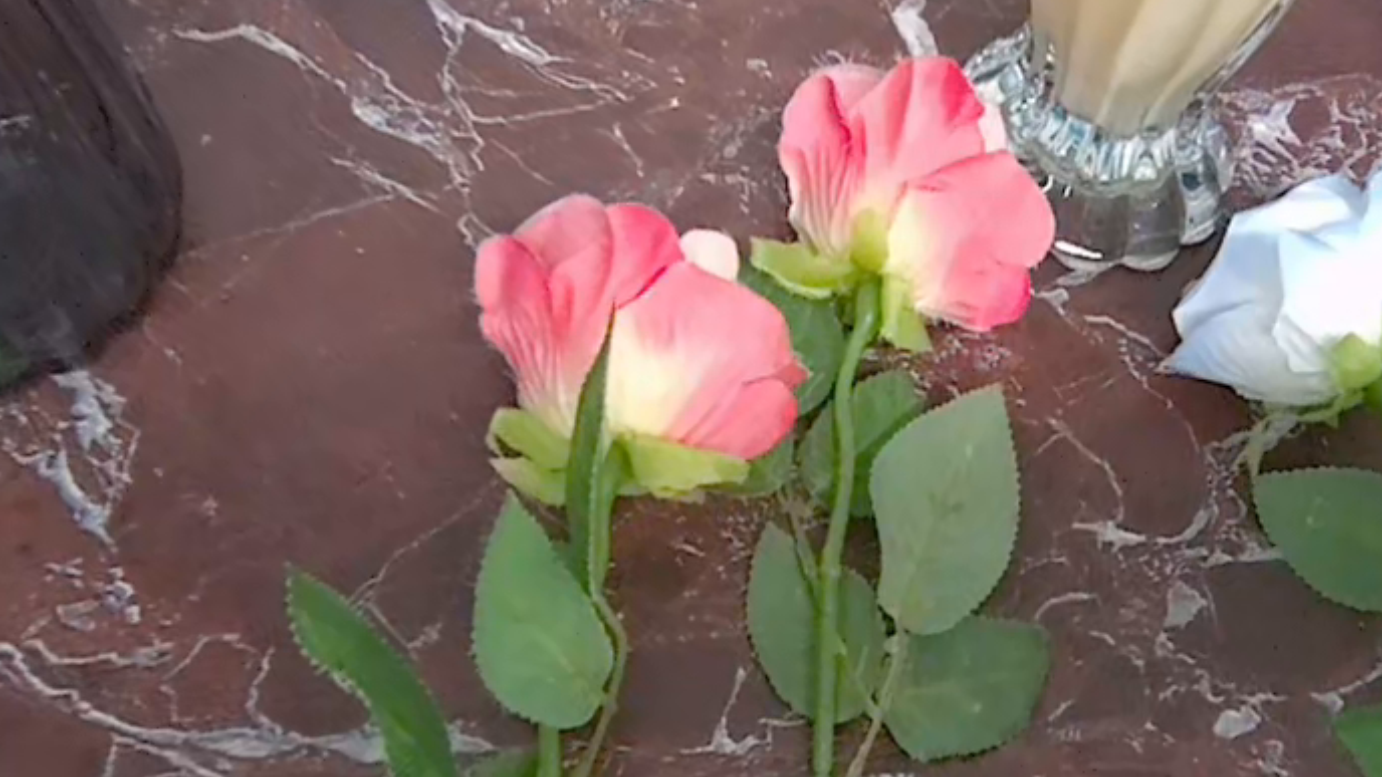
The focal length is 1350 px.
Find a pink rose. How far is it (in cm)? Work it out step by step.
Position in the image: (593, 280)
Endpoints: (504, 359), (786, 329)
Span in the image = sqrt((786 - 504)^2 + (359 - 329)^2) = 284 px
Real span: about 6.8 cm
Distance = focal length * real span / span in the image = 1350 * 6.8 / 284 = 32.3 cm
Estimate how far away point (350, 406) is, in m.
0.351
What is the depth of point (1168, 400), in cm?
39.3
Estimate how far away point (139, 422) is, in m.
0.339
